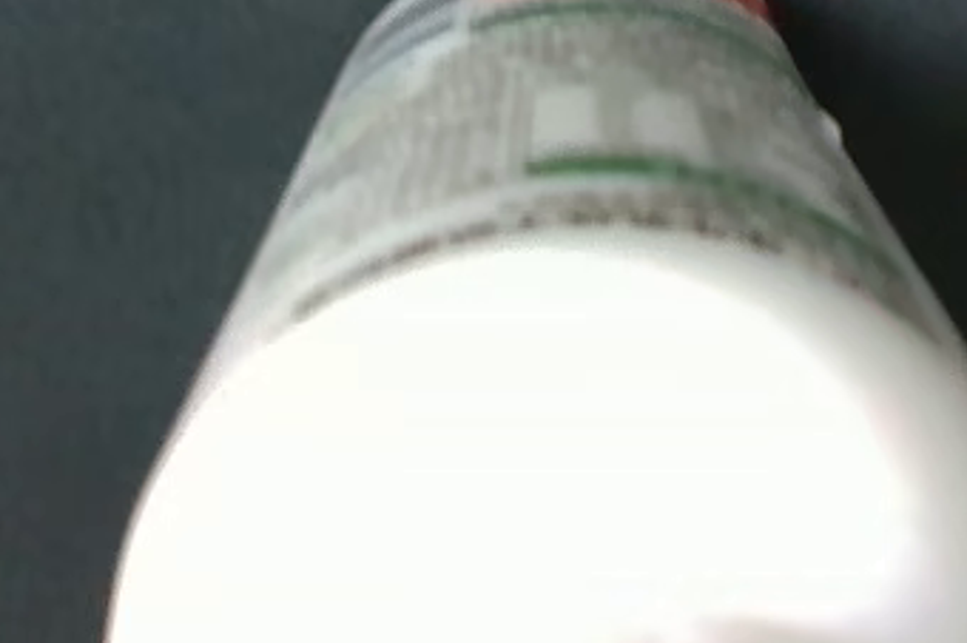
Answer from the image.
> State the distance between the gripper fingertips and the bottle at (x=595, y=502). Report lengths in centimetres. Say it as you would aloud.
five centimetres
